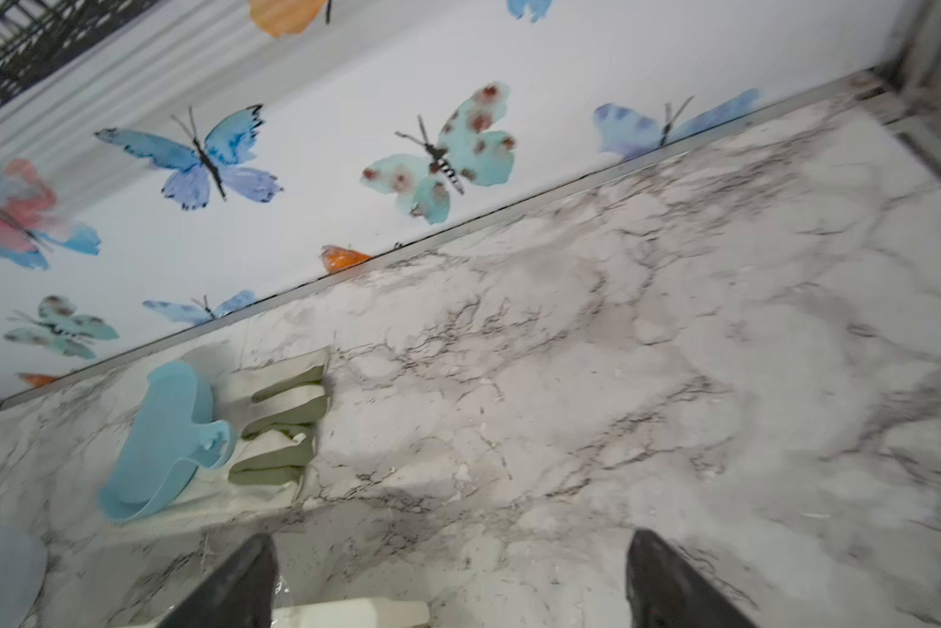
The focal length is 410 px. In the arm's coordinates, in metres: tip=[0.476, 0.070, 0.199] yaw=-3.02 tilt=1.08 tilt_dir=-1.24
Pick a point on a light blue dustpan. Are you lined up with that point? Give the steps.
Light blue dustpan: pixel (176, 443)
Going straight down, the gripper lands at: (560, 590)
Error right in the image ≈ -0.363 m
Error up in the image ≈ 0.122 m
Image right, in the arm's axes = (cos(yaw), sin(yaw)) = (cos(-3.02), sin(-3.02)) = (-0.993, -0.121)
Image up, in the arm's axes = (-sin(yaw), cos(yaw)) = (0.121, -0.993)
Move = error right · image right + error up · image up = -0.363 · (-0.993, -0.121) + 0.122 · (0.121, -0.993) = (0.375, -0.077) m
Goal = tip + move = (0.476, 0.070) + (0.375, -0.077) = (0.851, -0.007) m
Length of the move = √(0.375² + (-0.077)²) = 0.383 m
Lined up (within 0.02 m)? 0.383 ≥ 0.02, so no
